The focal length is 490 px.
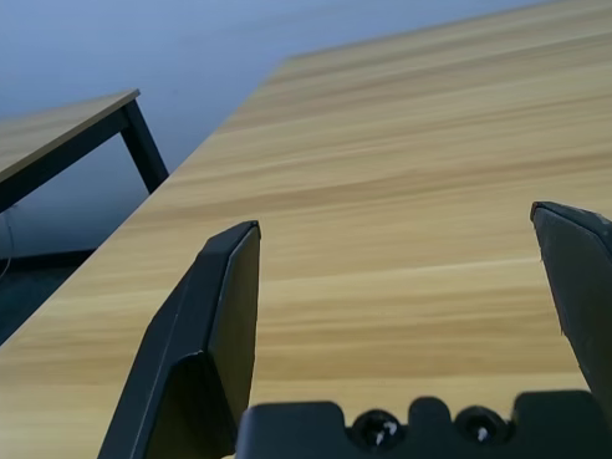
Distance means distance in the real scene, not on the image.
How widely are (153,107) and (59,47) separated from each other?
1.000ft

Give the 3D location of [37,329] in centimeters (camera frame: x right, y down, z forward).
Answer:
(-17.2, 6.4, 32.8)

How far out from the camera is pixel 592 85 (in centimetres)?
40.6

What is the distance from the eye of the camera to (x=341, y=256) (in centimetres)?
29.8

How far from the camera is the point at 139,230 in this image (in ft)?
1.363

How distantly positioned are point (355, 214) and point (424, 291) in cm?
10.0

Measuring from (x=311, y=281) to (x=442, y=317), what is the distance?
8.3 centimetres

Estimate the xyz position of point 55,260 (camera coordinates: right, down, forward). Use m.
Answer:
(-0.976, 0.120, 1.982)

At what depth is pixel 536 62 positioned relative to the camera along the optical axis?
1.629 ft

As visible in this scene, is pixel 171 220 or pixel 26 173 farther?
pixel 26 173

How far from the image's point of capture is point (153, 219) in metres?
0.428

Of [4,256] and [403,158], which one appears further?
[4,256]

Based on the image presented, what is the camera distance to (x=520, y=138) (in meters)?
0.360

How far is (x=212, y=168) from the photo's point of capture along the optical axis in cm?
49.3

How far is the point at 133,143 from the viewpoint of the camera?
109.2cm

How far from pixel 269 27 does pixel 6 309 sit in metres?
1.474

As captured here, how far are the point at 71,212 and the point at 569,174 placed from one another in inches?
69.39

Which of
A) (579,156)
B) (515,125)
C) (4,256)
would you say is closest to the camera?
(579,156)

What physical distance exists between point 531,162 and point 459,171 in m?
0.049

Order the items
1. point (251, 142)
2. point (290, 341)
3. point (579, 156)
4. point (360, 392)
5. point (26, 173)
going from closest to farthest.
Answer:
point (360, 392) → point (290, 341) → point (579, 156) → point (251, 142) → point (26, 173)

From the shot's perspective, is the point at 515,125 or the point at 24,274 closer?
the point at 515,125

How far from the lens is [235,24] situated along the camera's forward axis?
1.171m

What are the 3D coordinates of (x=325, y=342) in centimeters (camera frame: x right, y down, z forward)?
(1.0, 5.4, 23.8)
